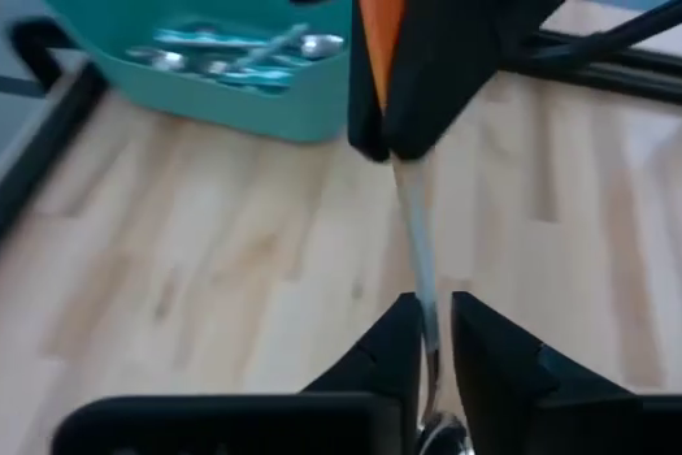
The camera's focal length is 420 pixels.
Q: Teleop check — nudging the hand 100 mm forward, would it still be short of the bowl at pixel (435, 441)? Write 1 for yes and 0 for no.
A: 1
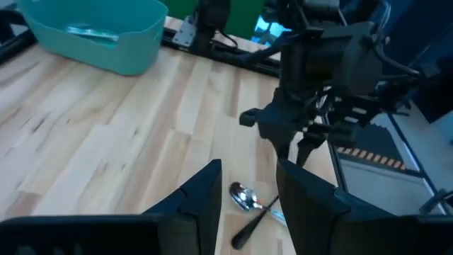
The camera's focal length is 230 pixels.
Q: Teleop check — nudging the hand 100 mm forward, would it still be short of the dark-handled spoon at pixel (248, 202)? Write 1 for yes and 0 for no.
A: 1
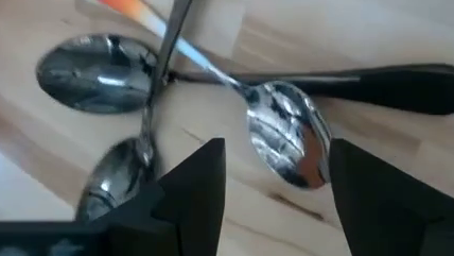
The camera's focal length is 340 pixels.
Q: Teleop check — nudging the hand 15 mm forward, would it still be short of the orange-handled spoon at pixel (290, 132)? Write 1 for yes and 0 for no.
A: 1
